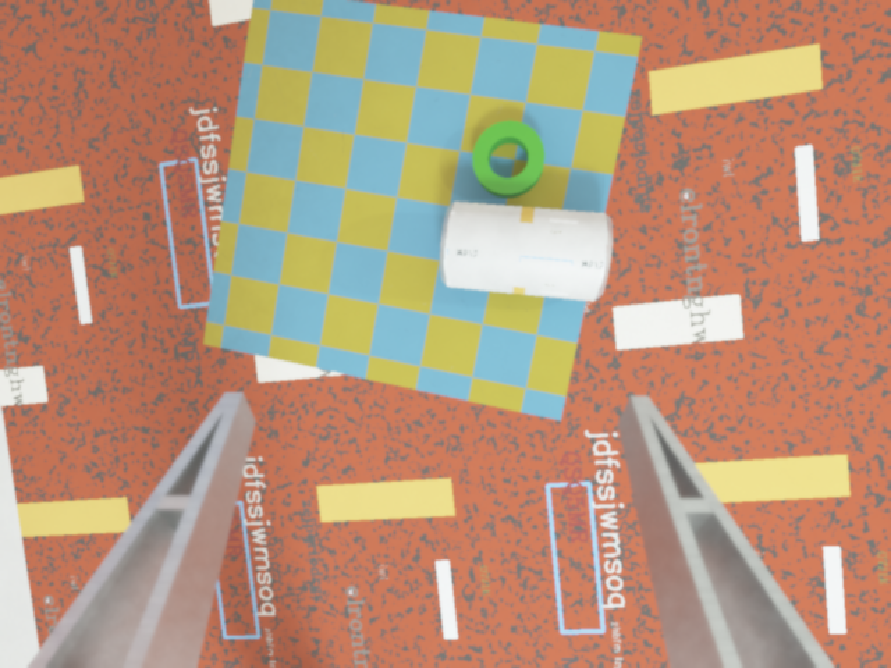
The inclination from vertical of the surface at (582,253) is 88°.
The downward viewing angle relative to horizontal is 81°.
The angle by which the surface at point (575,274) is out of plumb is 61°.
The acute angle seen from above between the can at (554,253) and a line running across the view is 6°.
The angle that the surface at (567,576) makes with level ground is 0°.
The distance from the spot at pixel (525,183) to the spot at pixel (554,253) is 7.9 cm.
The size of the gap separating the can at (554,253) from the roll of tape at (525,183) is 1.4 cm.
